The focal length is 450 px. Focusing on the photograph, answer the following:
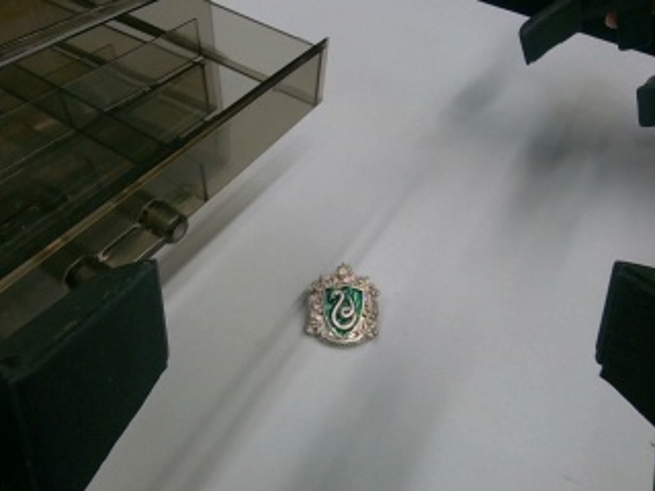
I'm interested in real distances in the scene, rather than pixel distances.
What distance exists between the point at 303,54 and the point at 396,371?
0.14m

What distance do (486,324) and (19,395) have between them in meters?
0.20

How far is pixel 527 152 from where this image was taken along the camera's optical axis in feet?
1.02

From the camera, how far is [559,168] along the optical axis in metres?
0.30

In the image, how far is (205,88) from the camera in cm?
22.6

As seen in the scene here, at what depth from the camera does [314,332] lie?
0.680 ft

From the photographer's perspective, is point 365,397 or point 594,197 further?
point 594,197

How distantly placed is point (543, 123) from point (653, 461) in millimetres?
240

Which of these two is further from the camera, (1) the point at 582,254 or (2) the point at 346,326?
(1) the point at 582,254

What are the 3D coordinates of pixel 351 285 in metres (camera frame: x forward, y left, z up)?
(0.211, -0.011, -0.019)

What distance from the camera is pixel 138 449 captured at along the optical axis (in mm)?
173

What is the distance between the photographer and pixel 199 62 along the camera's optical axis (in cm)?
21.6

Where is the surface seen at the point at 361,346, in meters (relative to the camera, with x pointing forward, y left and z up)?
(0.208, -0.016, -0.048)

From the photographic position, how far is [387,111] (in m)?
0.33

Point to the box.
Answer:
[39, 154]

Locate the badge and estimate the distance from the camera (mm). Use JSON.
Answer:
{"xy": [344, 303], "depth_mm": 209}

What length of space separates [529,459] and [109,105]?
0.23 metres

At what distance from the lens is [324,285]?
212 mm

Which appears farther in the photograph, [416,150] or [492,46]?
[492,46]
